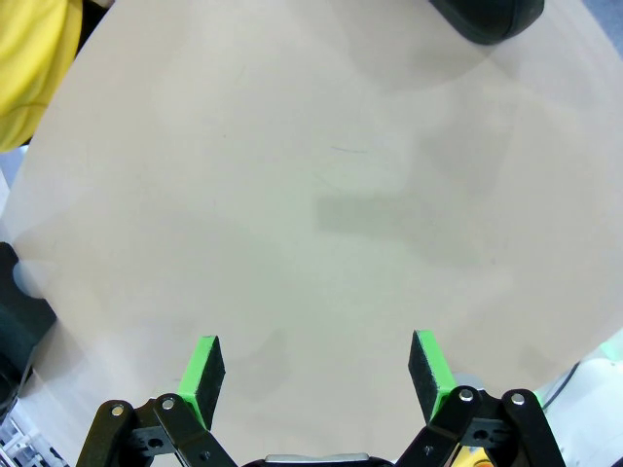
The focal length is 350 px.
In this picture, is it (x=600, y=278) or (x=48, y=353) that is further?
(x=48, y=353)

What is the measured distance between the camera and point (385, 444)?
34.0cm

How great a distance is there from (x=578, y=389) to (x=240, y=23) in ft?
1.934

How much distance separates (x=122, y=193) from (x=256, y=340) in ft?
0.684

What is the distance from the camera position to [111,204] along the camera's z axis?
0.343m

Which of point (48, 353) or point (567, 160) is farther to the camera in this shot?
point (48, 353)

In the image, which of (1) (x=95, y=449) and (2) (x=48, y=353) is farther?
(2) (x=48, y=353)

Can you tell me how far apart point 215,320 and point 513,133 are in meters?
0.323

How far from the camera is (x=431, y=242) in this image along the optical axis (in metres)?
0.275

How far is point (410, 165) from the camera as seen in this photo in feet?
0.865

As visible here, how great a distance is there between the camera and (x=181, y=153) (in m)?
0.307

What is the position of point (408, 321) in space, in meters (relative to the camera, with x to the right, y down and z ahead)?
(0.085, 0.071, 0.297)

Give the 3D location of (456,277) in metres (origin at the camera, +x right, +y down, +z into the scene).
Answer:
(0.120, 0.031, 0.277)

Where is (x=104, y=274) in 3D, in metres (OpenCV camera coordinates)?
(-0.248, 0.042, 0.373)

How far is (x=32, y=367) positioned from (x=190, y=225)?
1.744 feet

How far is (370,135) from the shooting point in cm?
26.5

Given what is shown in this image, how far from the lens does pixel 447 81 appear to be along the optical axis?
23.9 centimetres

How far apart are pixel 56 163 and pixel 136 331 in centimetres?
23.2

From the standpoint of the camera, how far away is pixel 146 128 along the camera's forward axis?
0.310 meters

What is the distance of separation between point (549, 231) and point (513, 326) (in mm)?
91

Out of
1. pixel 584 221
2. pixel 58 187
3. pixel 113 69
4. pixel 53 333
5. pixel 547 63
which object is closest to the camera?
pixel 547 63

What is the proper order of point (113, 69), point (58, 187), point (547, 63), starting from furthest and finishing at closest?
point (58, 187), point (113, 69), point (547, 63)

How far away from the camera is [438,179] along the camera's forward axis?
0.261 metres
